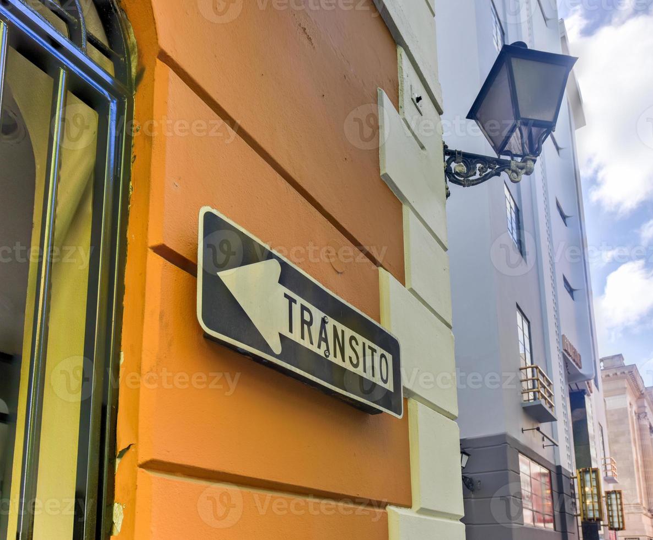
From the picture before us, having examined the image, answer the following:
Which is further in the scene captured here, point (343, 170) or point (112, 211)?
point (343, 170)

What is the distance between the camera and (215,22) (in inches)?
105

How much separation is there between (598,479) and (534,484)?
5.07m

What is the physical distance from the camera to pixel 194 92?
8.03 ft

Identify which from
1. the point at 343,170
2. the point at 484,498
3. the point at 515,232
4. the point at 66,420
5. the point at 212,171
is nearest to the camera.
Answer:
the point at 66,420

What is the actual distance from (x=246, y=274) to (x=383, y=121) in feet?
7.15

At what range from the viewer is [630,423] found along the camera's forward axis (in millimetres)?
40247

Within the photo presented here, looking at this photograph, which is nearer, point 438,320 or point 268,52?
point 268,52

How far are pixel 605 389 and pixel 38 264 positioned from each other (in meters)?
42.5

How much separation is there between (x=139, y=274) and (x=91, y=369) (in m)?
0.31

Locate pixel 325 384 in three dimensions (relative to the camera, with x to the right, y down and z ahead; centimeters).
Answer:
(-1, 44, 275)

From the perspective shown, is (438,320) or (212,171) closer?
(212,171)

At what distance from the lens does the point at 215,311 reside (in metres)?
2.17

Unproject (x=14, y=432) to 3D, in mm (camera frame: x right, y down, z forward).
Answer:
(-864, 449, 1970)

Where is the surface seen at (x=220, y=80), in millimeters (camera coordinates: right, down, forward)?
(-390, -695, 2616)

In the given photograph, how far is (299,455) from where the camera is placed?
270 centimetres

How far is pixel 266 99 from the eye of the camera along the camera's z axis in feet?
9.64

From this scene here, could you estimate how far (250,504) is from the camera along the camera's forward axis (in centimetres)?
235

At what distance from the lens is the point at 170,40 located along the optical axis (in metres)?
2.35

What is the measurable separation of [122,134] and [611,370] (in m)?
42.3

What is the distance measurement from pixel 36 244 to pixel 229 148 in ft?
2.57

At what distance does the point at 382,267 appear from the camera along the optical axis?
12.9ft

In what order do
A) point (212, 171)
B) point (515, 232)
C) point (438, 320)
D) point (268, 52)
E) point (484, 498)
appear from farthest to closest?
point (515, 232) → point (484, 498) → point (438, 320) → point (268, 52) → point (212, 171)
